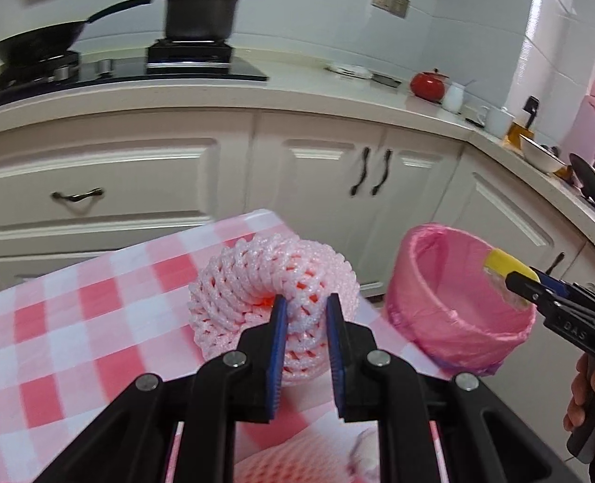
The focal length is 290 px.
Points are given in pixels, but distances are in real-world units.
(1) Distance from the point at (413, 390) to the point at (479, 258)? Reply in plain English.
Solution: As the crow flies, the point at (479, 258) to the point at (413, 390) is 490 mm.
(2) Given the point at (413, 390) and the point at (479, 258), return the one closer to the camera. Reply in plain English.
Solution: Of the point at (413, 390) and the point at (479, 258), the camera is closer to the point at (413, 390).
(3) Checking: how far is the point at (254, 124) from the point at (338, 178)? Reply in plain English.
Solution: The segment joining the point at (254, 124) and the point at (338, 178) has a length of 242 mm.
